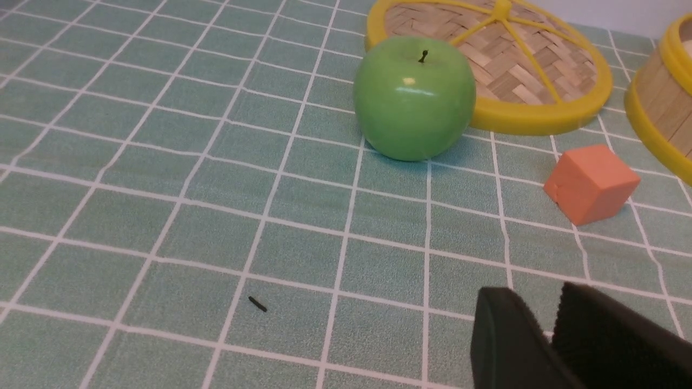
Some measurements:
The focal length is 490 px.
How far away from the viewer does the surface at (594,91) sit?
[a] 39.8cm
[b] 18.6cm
a
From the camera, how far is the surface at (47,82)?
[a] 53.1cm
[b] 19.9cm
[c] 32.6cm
c
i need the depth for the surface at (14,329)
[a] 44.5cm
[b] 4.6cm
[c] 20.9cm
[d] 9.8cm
c
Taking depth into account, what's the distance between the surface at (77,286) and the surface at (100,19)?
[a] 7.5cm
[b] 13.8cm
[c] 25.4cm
c
